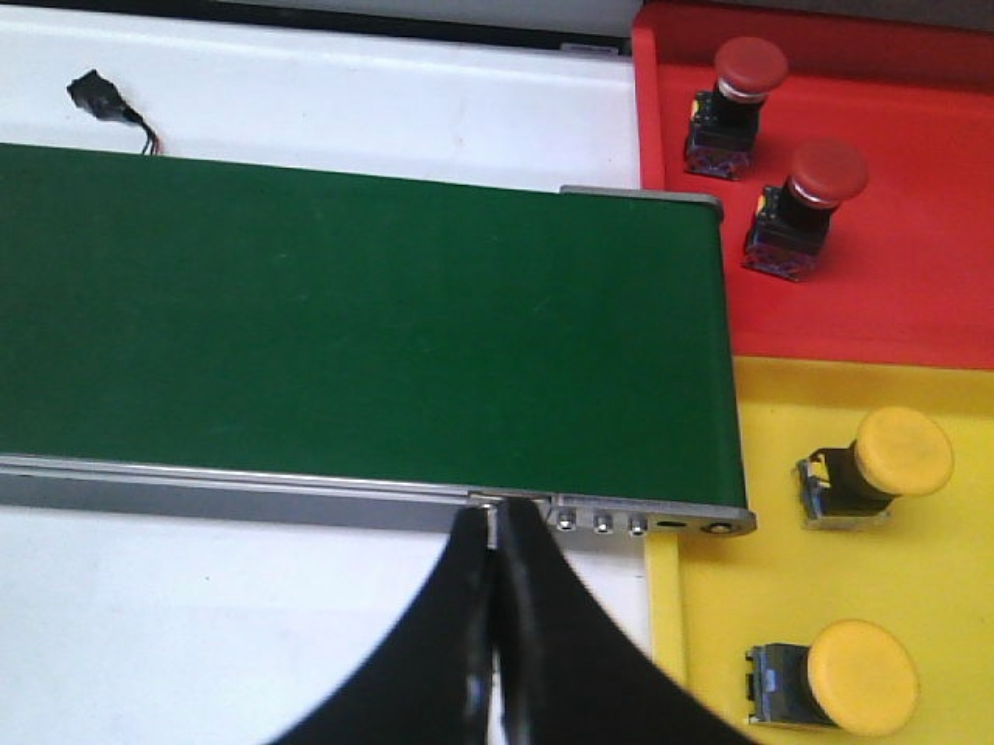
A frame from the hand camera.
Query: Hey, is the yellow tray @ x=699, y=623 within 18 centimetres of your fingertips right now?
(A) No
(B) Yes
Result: A
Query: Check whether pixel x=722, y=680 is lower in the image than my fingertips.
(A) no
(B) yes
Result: B
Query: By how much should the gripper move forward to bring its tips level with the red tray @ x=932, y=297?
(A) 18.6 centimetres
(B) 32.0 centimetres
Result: B
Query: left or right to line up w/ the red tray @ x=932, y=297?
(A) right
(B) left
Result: A
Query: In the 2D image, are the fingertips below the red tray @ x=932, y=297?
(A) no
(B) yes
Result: B
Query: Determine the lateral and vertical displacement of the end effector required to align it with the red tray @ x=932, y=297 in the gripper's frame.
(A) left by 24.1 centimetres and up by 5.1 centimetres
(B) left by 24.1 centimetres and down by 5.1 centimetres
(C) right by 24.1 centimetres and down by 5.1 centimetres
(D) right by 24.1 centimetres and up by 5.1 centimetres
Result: C
